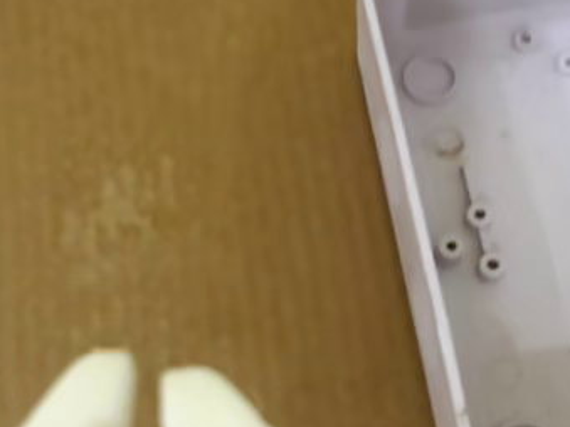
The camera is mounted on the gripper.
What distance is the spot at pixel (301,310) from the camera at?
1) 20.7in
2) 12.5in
2

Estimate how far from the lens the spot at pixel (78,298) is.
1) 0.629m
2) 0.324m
2

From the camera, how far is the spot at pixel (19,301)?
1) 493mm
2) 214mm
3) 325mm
3

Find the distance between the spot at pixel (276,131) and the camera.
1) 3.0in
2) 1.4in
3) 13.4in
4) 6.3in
3

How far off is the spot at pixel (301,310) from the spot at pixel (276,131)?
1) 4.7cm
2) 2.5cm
1

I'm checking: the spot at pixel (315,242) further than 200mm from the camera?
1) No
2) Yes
2

